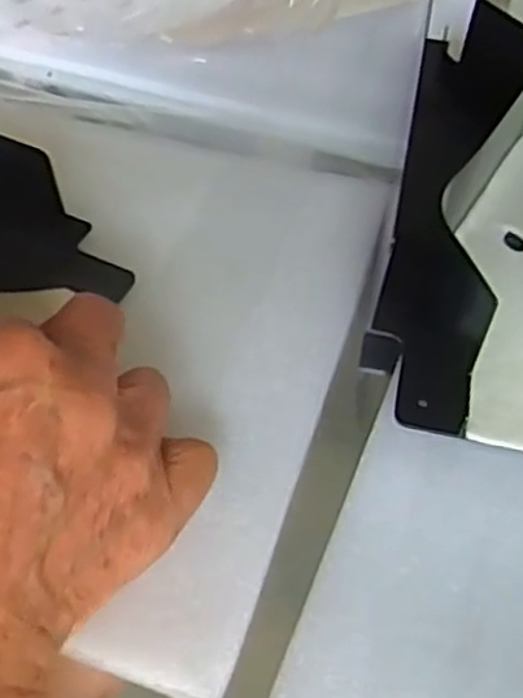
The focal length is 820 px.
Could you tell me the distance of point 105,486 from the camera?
0.227 m

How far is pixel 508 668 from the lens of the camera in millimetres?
244

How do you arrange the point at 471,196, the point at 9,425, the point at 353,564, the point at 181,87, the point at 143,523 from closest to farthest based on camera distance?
the point at 9,425
the point at 143,523
the point at 353,564
the point at 471,196
the point at 181,87

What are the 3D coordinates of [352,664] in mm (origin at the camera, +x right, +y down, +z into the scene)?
(26, 91, 244)

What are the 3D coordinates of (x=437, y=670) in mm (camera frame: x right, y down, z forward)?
(51, 92, 243)

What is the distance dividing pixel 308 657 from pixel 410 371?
11.2 centimetres

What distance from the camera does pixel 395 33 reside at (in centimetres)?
46.5

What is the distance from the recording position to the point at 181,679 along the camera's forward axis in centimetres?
24.3

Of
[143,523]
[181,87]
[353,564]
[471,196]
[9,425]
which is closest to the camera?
[9,425]

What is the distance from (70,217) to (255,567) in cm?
17.8

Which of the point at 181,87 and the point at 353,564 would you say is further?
the point at 181,87

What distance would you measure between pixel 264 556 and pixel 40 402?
3.75 inches

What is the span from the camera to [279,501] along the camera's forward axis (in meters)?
0.280

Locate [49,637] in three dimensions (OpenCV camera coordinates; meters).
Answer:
(-0.055, 0.074, 0.216)

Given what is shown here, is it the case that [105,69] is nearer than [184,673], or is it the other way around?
[184,673]

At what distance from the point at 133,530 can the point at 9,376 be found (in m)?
0.056

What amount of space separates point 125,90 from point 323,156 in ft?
0.380

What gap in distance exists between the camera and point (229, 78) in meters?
0.430

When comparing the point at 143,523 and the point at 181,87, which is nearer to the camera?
the point at 143,523

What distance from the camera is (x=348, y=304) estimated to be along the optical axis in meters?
0.336

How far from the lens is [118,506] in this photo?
231 mm

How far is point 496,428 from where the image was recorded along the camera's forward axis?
0.287 m

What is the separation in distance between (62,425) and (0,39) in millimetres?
313
